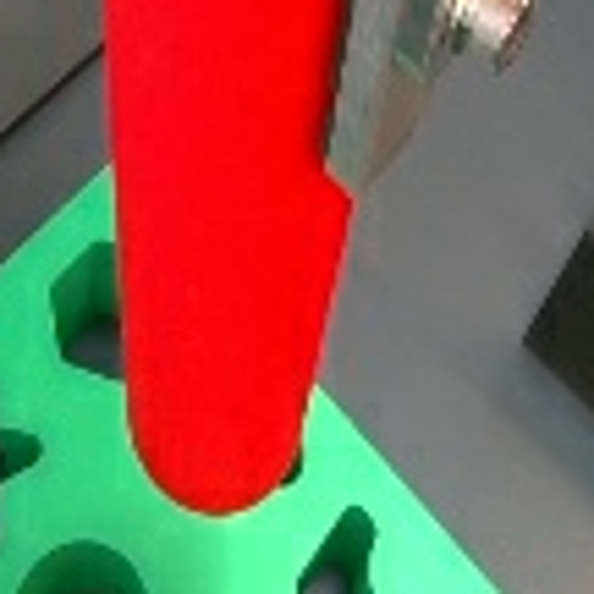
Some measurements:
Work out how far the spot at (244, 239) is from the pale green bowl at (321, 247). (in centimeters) can't see any pale green bowl
